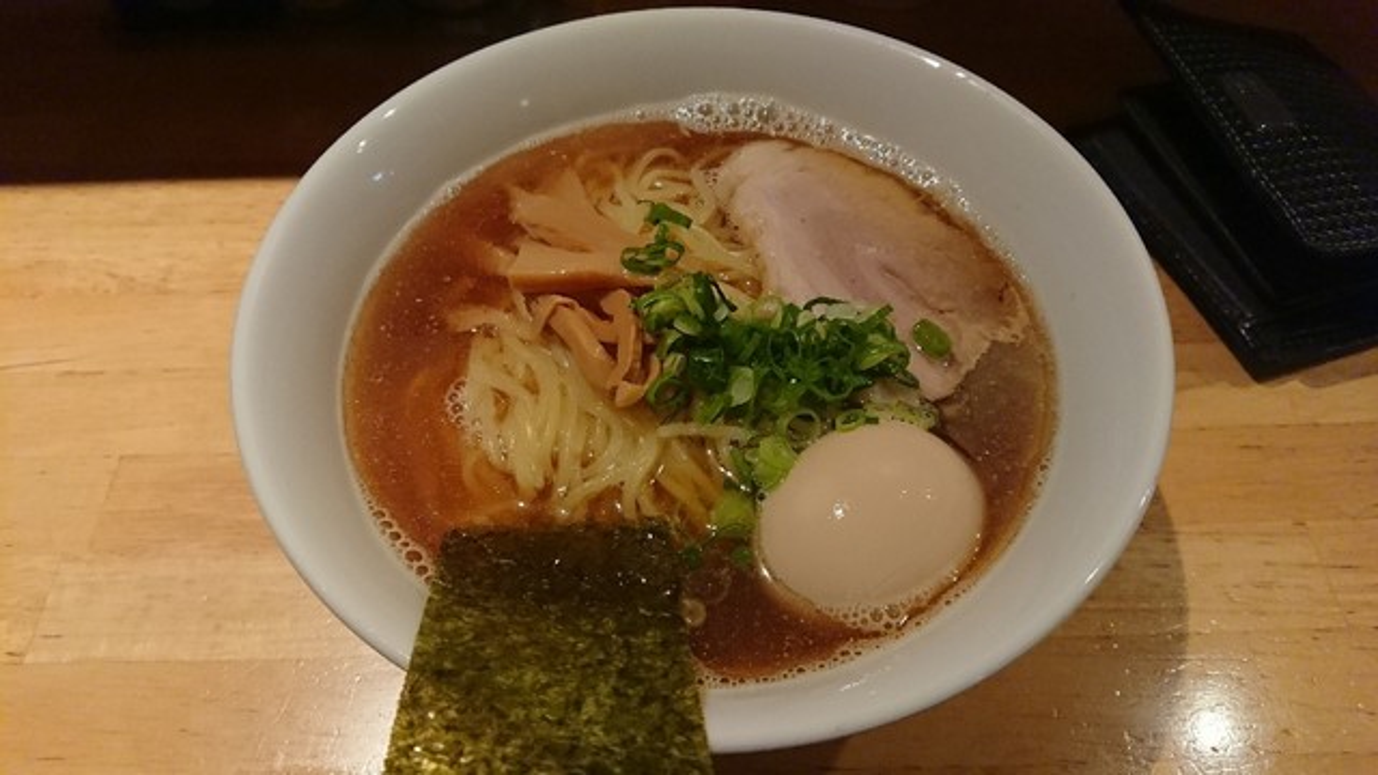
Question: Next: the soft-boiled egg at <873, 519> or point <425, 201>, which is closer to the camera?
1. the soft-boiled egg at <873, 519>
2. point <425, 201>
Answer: 1. the soft-boiled egg at <873, 519>

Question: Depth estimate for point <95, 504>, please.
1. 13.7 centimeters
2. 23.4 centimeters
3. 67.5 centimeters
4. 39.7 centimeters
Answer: 4. 39.7 centimeters

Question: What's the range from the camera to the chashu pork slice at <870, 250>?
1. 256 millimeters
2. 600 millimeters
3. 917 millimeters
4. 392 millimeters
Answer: 4. 392 millimeters

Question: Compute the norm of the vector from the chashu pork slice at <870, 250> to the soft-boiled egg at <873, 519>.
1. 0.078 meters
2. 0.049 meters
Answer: 1. 0.078 meters

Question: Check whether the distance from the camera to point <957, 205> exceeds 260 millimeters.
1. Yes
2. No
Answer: 1. Yes

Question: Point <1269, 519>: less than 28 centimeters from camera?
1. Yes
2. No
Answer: 2. No

